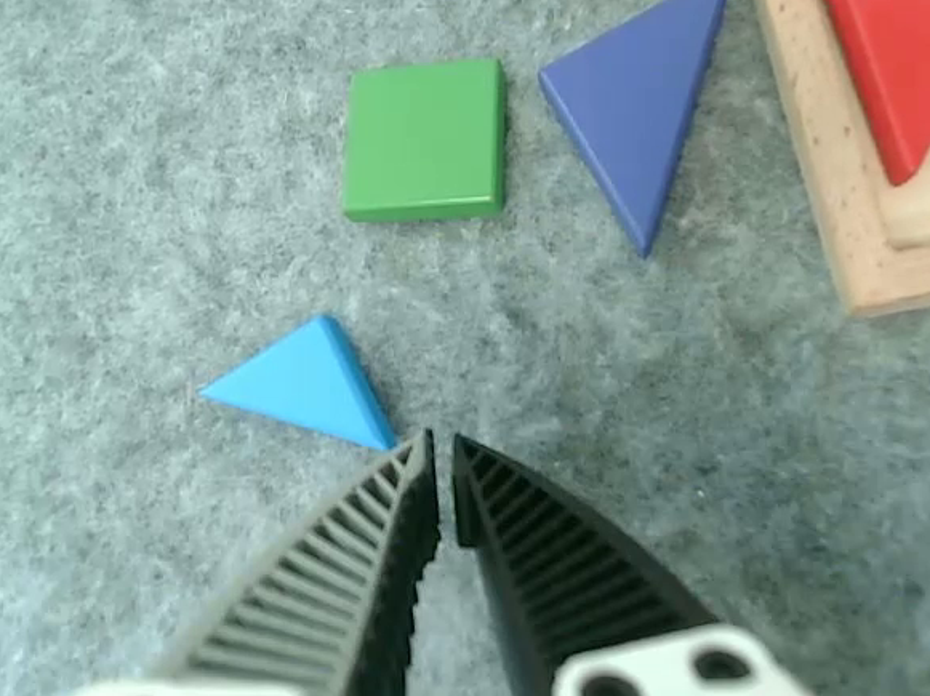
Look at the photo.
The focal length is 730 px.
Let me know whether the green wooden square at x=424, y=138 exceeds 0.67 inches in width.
yes
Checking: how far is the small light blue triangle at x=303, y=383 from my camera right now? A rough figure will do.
6 inches
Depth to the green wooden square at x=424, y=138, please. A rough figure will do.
6 inches
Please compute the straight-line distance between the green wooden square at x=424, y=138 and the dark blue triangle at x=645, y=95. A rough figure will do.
2 inches
